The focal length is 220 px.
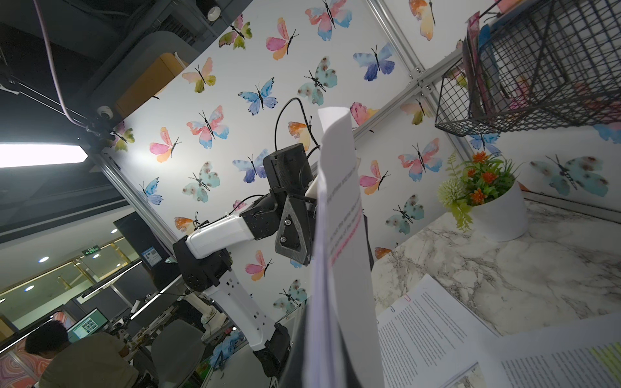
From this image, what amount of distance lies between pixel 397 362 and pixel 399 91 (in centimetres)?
71.8

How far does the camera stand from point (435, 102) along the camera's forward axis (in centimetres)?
70.6

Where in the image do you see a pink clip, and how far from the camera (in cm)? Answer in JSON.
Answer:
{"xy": [407, 297], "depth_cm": 55.9}

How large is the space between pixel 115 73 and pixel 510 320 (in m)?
2.929

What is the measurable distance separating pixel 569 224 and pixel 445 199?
0.221 meters

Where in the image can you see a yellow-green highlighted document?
(571, 362)

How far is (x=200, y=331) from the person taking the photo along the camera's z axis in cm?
154.9

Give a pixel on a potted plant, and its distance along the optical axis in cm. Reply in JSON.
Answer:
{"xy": [494, 207], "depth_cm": 46.2}

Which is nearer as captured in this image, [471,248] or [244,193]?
[471,248]

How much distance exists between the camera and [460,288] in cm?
48.4

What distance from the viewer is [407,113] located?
74.8 centimetres

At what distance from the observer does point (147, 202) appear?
32.32 inches

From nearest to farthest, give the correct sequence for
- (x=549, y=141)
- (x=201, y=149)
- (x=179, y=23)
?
(x=549, y=141) < (x=201, y=149) < (x=179, y=23)

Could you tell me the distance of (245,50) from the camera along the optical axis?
75.6 centimetres

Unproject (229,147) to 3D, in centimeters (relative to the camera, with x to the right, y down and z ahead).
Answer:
(-31.2, -15.7, 81.5)

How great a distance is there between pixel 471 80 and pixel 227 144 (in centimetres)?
73.9

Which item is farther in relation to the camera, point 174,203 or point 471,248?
point 174,203

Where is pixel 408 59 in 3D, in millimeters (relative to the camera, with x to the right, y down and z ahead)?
(308, -397, 693)

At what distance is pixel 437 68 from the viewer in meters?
0.598

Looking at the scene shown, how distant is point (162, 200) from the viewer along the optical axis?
32.52 inches
